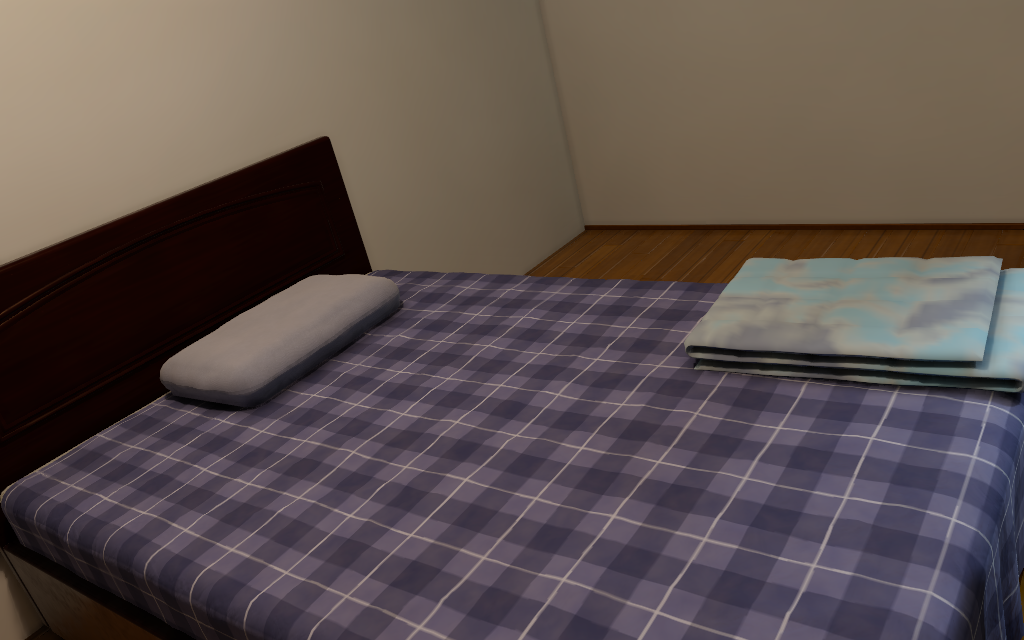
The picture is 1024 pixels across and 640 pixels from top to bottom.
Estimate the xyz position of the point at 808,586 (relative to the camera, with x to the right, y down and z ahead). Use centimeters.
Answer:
(39.0, 35.1, 108.4)

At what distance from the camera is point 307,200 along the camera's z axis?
2611 mm

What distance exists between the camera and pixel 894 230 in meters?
3.135

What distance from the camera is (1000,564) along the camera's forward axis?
1.199 m

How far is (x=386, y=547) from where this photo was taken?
1.370 m

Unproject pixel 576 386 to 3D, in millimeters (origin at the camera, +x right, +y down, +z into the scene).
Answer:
(134, 138, 1714)

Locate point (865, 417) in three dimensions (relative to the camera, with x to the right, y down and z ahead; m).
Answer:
(0.596, 0.164, 1.389)

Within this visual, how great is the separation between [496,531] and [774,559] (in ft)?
1.436

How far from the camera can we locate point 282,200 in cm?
254.0

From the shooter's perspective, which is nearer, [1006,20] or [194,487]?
[194,487]

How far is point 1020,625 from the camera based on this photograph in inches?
50.76

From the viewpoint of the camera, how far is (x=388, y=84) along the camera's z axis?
2.928m

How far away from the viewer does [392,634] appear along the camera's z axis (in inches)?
46.56

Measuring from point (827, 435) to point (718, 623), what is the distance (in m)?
0.444

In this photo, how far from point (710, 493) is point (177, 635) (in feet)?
3.317

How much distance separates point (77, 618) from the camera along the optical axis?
1.853 meters

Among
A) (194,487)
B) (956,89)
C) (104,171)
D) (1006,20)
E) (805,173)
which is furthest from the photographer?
(805,173)

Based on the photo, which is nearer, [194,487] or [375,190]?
[194,487]

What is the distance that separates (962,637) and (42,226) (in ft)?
6.903

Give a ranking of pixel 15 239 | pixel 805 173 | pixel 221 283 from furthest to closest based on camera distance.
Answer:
pixel 805 173 → pixel 221 283 → pixel 15 239

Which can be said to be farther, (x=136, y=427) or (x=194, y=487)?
(x=136, y=427)

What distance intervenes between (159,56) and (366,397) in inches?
45.55

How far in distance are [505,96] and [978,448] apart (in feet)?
8.451
